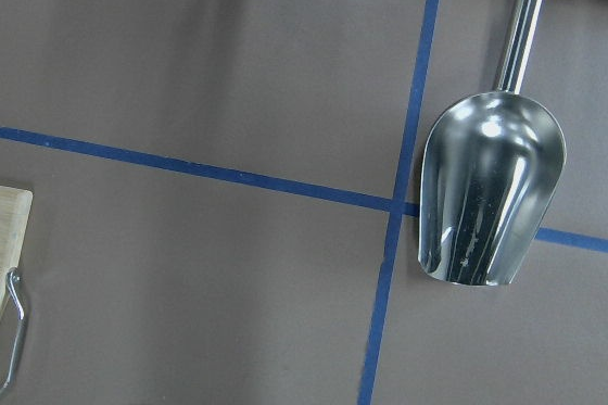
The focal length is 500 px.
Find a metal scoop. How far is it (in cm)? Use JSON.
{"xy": [493, 163], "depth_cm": 35.4}
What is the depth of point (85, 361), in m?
0.395
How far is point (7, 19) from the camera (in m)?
0.425
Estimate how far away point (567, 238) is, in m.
0.388
